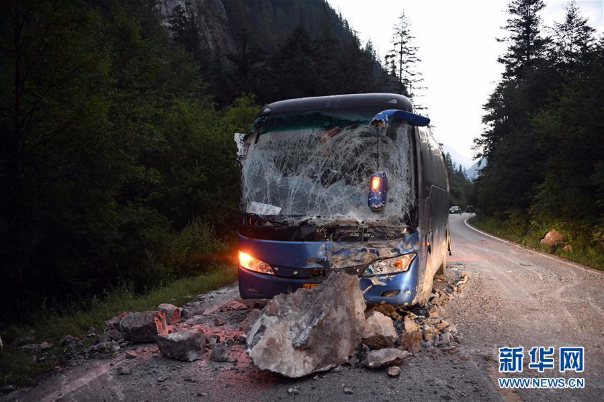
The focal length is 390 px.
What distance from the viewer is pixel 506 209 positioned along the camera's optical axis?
25.2m

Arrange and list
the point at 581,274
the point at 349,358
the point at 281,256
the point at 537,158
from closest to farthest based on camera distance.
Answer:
the point at 349,358 < the point at 281,256 < the point at 581,274 < the point at 537,158

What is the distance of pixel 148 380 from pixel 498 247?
1458 cm

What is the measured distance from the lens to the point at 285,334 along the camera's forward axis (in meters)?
3.50

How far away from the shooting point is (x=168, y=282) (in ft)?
29.9

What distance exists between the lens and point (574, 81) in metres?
15.1

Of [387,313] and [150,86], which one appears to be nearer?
[387,313]

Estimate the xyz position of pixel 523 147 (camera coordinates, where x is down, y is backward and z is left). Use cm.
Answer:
(-306, -2200, -1263)

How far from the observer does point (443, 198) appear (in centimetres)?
800

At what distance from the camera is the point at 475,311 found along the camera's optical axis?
18.6 feet

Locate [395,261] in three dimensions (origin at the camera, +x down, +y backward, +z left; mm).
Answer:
(685, -4375, -1058)

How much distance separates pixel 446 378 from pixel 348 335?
93 centimetres

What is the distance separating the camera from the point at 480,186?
33438mm

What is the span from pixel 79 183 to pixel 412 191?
731 centimetres

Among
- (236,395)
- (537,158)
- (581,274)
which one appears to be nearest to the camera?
(236,395)

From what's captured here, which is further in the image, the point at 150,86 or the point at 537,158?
the point at 537,158

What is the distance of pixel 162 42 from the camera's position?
3241 centimetres

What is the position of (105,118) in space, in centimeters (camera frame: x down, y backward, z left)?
(-213, -997, 508)

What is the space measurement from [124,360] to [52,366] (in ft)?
2.27

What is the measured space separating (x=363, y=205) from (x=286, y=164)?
111 centimetres

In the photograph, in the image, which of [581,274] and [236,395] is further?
[581,274]

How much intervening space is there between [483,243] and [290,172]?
571 inches

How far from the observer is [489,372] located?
3.55m
